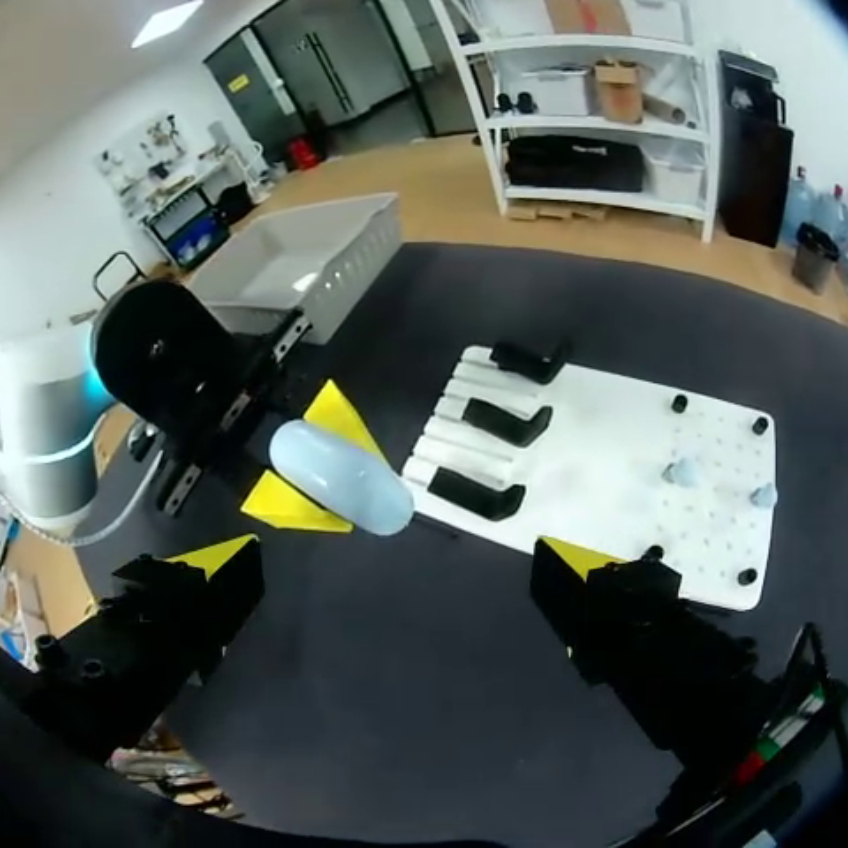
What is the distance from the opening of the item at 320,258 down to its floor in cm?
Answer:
7.6cm
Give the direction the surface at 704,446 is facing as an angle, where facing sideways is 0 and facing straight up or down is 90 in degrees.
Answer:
89°
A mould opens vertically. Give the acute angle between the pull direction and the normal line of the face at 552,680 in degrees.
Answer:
0°
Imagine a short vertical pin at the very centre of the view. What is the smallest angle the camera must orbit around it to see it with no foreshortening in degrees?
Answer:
54°
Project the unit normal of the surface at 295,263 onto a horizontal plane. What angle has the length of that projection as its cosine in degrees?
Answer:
87°
